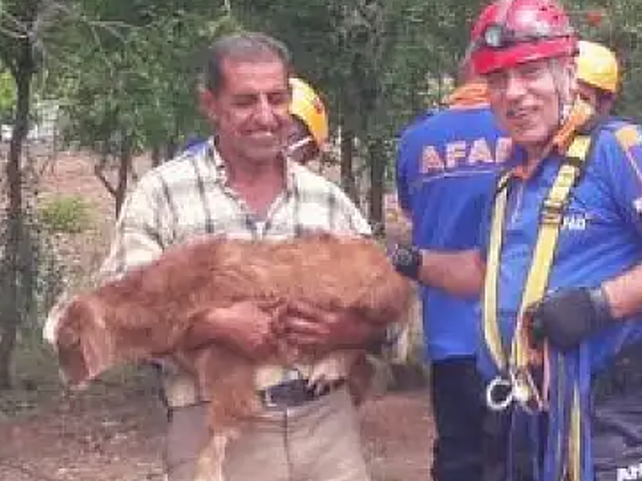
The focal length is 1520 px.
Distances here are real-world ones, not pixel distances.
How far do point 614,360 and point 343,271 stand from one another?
673 millimetres

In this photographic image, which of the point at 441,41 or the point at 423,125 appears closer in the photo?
the point at 423,125

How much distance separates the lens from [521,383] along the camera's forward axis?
3409mm

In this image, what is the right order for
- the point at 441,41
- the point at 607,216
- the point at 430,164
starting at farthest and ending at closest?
the point at 441,41 → the point at 430,164 → the point at 607,216

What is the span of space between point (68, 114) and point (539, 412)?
4.61 metres

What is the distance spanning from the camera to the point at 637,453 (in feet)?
11.2

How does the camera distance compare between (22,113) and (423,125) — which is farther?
(22,113)

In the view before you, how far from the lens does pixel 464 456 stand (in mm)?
4688

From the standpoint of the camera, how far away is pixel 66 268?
9653mm

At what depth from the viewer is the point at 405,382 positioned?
26.1 feet

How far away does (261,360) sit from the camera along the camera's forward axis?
3.56 meters

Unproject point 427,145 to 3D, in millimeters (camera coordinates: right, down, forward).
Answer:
(319, -286, 4557)

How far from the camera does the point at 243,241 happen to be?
141 inches

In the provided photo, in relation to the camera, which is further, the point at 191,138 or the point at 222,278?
the point at 191,138

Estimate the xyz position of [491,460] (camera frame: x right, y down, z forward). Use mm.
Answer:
(417, 540, 3688)

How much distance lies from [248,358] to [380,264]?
40 centimetres

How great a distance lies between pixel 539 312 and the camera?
3291 millimetres

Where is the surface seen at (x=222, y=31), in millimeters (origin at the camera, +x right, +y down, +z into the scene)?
(-379, -819, 6079)

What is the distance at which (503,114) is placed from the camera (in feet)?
11.5

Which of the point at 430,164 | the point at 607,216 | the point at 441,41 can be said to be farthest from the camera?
the point at 441,41

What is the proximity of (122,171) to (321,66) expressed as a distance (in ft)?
4.91

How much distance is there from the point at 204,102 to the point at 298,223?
0.36 metres

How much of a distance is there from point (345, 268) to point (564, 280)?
0.53m
